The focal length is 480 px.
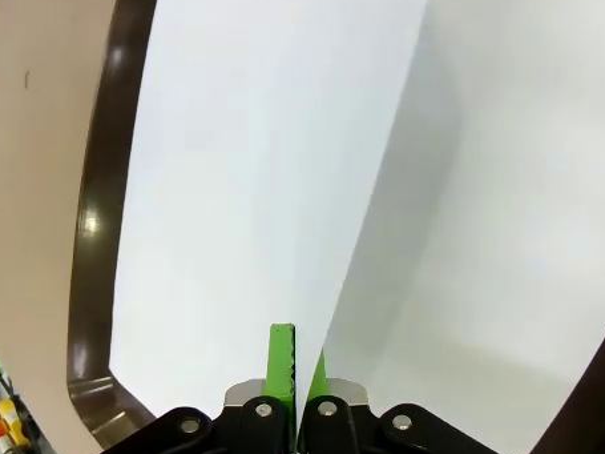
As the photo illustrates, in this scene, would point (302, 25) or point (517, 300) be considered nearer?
point (517, 300)

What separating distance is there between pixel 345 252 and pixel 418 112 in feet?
0.178

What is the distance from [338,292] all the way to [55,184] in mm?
268

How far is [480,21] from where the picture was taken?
0.135 m

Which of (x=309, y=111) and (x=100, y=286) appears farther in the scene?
(x=100, y=286)

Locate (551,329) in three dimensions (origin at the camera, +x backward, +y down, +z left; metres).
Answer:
(-0.132, 0.032, -0.077)

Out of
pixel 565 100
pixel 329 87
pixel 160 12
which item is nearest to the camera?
pixel 565 100

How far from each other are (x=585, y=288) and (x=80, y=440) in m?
0.413

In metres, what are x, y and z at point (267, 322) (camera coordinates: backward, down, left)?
(-0.189, 0.038, 0.014)

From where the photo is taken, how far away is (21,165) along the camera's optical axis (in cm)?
38.0

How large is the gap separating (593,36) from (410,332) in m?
0.114

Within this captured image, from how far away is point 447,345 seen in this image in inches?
6.04

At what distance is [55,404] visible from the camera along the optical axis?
39.7cm

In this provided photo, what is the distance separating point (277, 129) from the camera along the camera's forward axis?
0.175m

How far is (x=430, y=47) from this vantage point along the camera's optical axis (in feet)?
0.480

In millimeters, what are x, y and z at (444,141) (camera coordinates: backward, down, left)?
(-148, -27, -46)

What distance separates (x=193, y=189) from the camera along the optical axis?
0.204m

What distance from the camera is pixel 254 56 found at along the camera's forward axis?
0.177 metres

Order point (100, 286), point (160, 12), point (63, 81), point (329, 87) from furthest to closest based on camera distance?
1. point (63, 81)
2. point (100, 286)
3. point (160, 12)
4. point (329, 87)

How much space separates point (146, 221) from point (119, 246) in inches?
1.49

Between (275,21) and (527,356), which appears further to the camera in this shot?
(275,21)

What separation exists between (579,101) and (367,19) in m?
0.074

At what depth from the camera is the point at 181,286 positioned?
0.712ft
